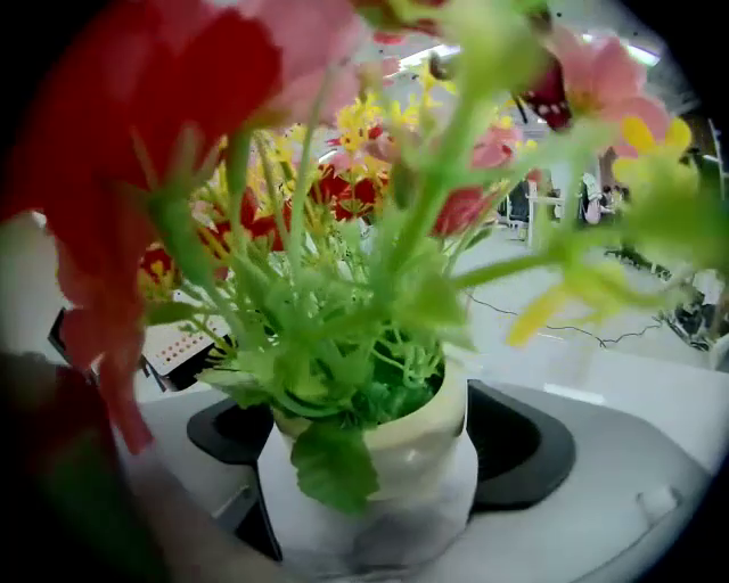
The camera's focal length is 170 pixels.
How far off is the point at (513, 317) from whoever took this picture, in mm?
Approx. 757 millimeters
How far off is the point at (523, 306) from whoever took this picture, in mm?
Approx. 812 millimeters
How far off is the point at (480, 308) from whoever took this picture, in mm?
Approx. 920 millimeters
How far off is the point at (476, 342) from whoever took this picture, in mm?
Approx. 693 millimeters
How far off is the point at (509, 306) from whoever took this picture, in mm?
Approx. 847 millimeters
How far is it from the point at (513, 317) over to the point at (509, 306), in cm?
Approx. 12 centimeters
